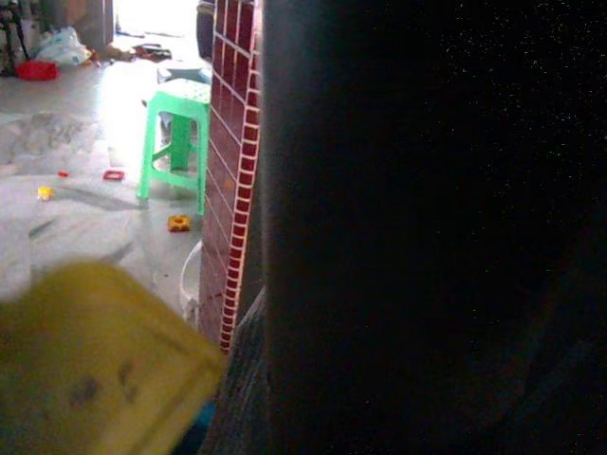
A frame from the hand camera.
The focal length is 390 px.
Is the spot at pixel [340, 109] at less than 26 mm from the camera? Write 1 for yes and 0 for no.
0

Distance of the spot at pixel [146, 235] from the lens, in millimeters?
1228 mm.

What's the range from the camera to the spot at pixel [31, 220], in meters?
1.197 m.

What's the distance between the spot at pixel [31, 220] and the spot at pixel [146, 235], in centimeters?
35.2 cm.

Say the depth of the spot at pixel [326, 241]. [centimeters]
5.9 cm.

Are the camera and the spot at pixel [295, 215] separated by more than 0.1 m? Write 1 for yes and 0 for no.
0

